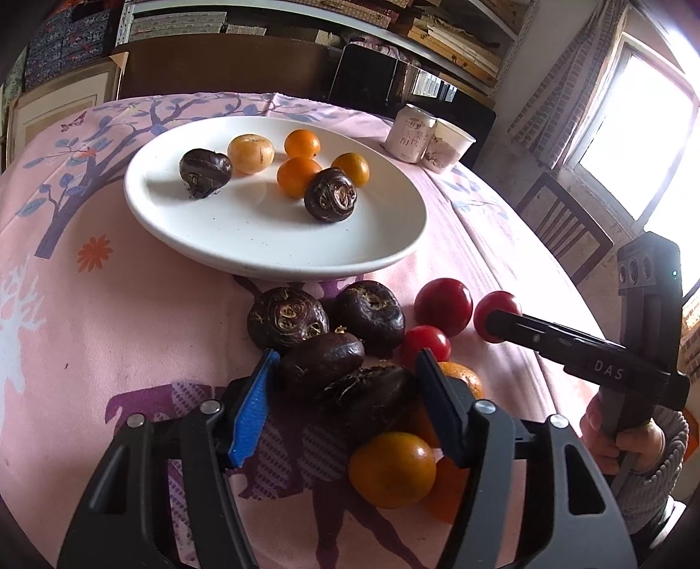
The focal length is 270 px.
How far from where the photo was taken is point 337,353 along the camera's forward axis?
0.338 feet

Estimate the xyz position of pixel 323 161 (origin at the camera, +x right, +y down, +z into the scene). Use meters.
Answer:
(-0.026, -0.142, 0.278)

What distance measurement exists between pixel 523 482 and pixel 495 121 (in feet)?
5.73

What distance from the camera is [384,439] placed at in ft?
0.32

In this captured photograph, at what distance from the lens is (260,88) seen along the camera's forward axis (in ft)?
2.65

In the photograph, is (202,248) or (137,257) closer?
(202,248)

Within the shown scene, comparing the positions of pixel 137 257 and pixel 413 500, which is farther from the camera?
pixel 137 257

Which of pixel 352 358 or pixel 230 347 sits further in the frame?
pixel 230 347

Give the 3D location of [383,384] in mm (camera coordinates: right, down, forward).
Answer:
(14, 37, 99)

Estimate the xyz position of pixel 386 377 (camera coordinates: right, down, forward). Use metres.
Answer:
(0.016, 0.035, 0.102)

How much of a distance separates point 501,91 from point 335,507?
1.87m

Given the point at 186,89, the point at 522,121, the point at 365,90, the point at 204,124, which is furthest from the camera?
the point at 522,121

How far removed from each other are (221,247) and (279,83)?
1.05 m

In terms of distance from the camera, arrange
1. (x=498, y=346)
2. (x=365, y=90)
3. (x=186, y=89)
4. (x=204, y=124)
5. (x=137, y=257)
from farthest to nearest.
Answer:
(x=365, y=90)
(x=186, y=89)
(x=204, y=124)
(x=498, y=346)
(x=137, y=257)

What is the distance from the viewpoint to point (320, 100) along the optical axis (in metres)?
0.94

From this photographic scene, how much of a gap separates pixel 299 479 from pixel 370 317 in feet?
0.30

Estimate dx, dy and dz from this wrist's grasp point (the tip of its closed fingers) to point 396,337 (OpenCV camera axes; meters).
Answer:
(0.028, -0.007, 0.017)

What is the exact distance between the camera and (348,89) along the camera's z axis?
87.7 cm

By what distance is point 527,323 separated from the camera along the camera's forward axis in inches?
5.75

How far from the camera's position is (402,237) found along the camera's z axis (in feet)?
0.64

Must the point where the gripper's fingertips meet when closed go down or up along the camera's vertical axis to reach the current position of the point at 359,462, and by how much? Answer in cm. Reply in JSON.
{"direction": "down", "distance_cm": 3.6}

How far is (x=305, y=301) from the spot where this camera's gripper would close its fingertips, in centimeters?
3.5

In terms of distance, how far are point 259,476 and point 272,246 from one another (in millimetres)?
135

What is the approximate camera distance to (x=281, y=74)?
78.9cm

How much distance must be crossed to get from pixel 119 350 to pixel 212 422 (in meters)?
0.09

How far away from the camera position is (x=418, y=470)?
0.285 ft

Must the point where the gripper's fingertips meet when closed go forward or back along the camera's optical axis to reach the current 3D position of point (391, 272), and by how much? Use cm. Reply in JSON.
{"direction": "forward", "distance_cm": 7.6}
